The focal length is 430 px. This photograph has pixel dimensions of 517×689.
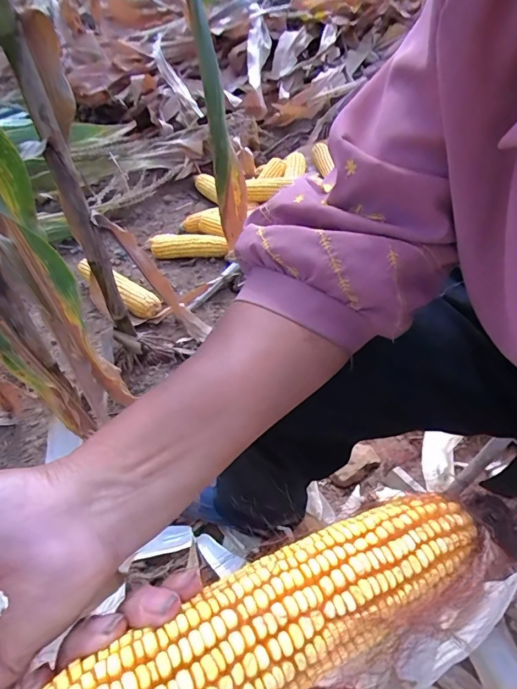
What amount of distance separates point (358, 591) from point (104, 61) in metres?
1.67

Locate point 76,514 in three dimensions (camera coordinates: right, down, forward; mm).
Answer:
(-72, 67, 169)

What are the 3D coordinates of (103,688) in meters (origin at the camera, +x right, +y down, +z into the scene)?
(-0.054, 0.120, 0.150)

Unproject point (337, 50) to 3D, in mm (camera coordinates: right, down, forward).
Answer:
(292, -1089, 1580)

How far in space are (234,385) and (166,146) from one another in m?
1.22

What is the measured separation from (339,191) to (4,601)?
24.5 cm

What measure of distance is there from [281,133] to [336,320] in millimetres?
1346

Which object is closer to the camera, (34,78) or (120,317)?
(34,78)

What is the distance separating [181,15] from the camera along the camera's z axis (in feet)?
4.97

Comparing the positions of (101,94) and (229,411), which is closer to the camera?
(229,411)

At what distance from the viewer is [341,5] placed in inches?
58.70

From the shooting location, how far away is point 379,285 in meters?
0.24

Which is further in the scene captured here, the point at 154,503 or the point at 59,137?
the point at 59,137

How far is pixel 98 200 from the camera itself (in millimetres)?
1094

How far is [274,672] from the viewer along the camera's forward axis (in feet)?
0.53

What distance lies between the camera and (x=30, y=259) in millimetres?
492

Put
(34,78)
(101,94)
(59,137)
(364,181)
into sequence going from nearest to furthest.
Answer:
(364,181) → (34,78) → (59,137) → (101,94)

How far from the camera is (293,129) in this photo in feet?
4.74

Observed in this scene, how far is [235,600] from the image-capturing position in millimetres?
174

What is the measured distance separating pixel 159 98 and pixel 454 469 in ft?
4.42

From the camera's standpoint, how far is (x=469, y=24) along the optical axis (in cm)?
17.2

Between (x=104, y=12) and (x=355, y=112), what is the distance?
4.929ft

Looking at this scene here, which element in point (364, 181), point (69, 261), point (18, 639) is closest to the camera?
point (18, 639)
